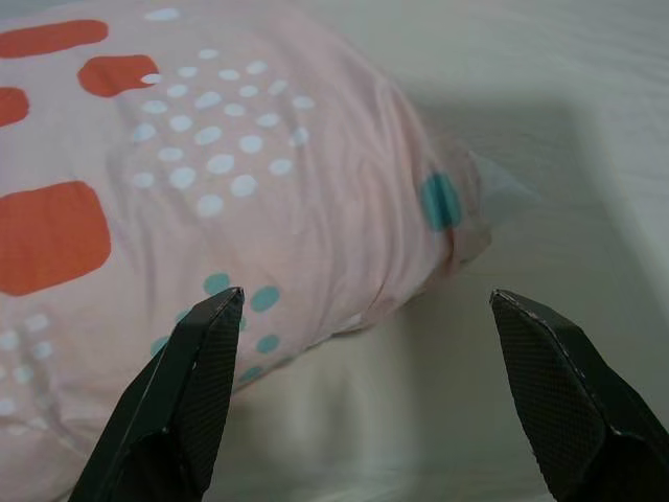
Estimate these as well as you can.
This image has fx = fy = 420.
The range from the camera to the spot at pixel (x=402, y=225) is 25.8cm.
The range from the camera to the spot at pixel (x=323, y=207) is 24.8cm.
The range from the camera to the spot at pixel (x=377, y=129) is 26.8cm.
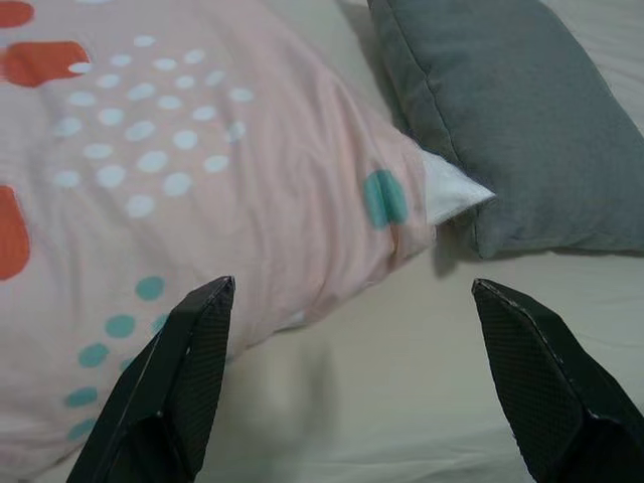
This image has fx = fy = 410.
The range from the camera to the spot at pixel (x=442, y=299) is 35.7cm.
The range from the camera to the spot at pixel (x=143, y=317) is 21.6cm.
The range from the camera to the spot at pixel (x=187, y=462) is 7.5cm.
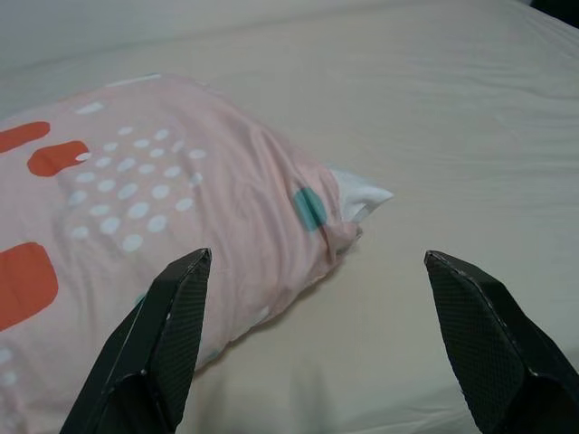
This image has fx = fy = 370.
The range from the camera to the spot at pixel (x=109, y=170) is 30.5cm.
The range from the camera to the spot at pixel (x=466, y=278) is 9.1cm.
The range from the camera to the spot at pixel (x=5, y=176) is 30.1cm.
